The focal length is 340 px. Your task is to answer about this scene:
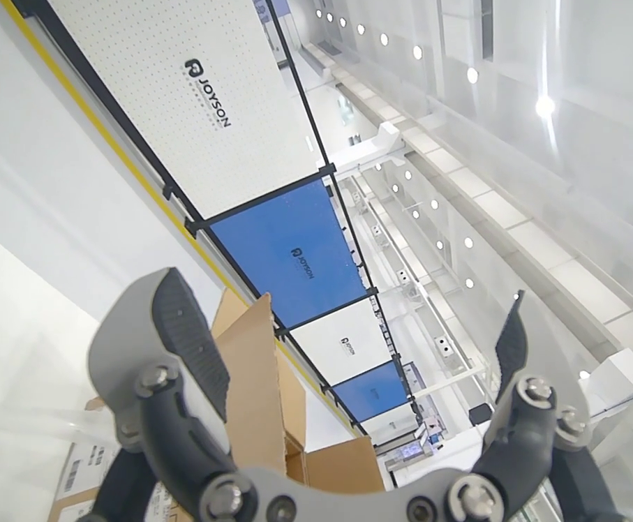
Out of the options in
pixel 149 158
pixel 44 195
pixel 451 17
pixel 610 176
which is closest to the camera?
pixel 44 195

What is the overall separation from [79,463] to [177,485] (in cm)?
37.5

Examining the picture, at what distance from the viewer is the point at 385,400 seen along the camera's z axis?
5.033 metres

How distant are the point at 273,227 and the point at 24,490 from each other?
253.3cm

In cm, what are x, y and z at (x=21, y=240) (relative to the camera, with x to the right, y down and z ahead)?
(-101.8, -7.1, 120.7)

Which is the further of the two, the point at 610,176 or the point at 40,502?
the point at 610,176

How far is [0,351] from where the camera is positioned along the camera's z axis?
0.350 meters

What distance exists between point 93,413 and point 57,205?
4.517ft

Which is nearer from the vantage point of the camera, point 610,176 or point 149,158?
point 149,158

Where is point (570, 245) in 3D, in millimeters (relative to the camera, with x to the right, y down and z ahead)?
(6465, -405, 7815)

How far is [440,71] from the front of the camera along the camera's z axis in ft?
31.863

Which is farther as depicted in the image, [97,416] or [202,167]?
[202,167]

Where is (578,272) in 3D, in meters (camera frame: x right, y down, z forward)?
(6.290, 0.259, 7.297)

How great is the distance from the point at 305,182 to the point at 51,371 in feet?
7.628

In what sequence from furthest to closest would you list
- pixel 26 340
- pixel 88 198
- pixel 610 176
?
1. pixel 610 176
2. pixel 88 198
3. pixel 26 340

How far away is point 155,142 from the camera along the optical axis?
2.240 m

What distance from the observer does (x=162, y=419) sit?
0.339 ft

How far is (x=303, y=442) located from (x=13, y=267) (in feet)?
1.609

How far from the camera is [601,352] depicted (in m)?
6.754

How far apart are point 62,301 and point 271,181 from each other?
218.3 cm

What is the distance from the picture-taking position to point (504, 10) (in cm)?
750.0

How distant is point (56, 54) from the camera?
185.6 centimetres

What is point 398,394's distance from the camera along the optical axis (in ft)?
16.435
